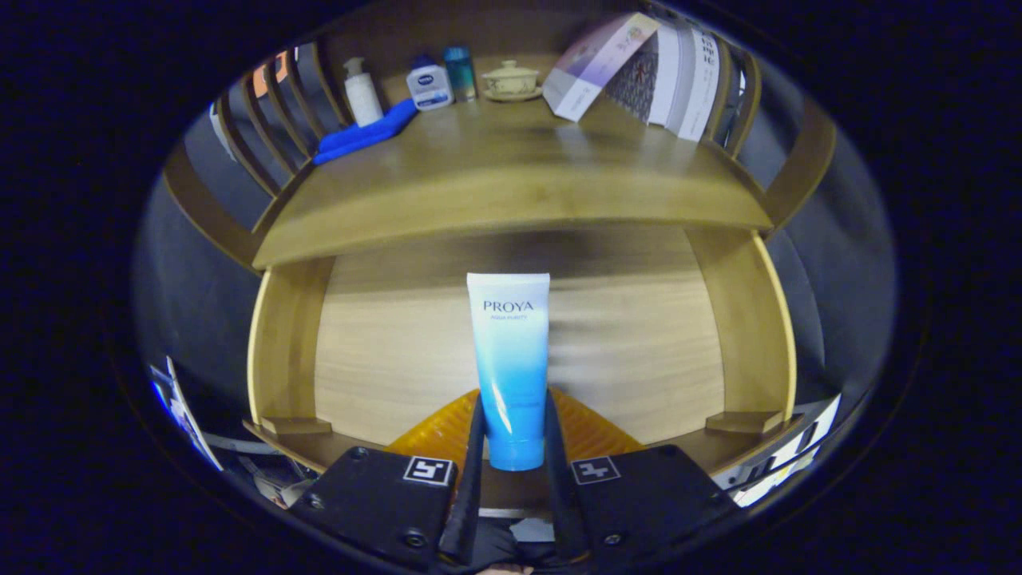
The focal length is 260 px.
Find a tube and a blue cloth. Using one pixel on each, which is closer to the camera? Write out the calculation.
Tube: at (509, 296), depth ≈ 10.4 cm
Blue cloth: at (342, 142), depth ≈ 22.2 cm
Compare the depths: 10.4 < 22.2
Answer: tube
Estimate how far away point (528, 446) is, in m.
0.11
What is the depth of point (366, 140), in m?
0.23
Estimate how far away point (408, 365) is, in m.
0.23
